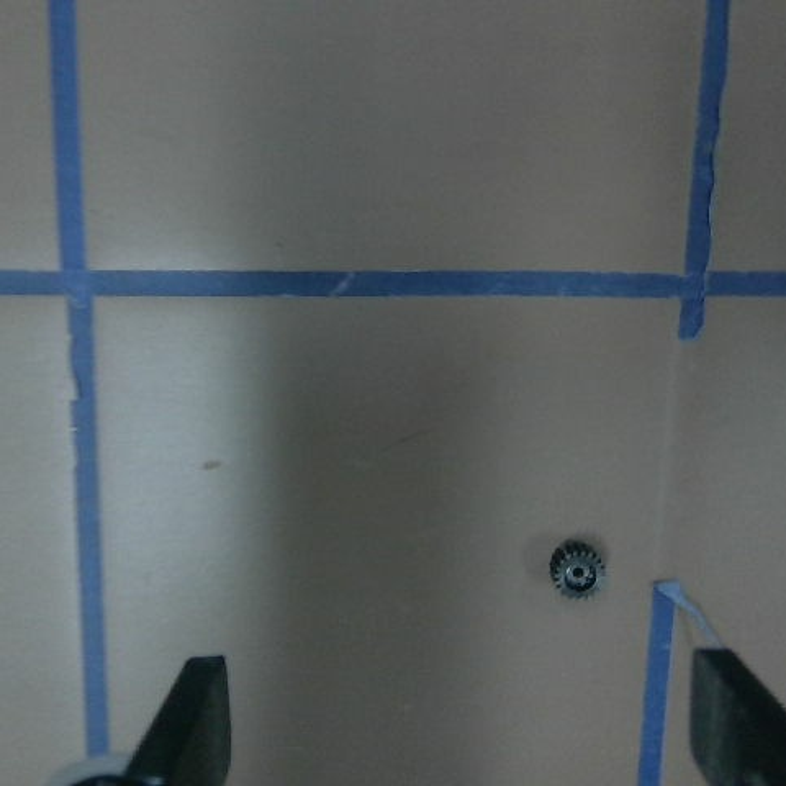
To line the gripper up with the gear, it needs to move 62 millimetres right.
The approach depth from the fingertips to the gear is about 151 millimetres.
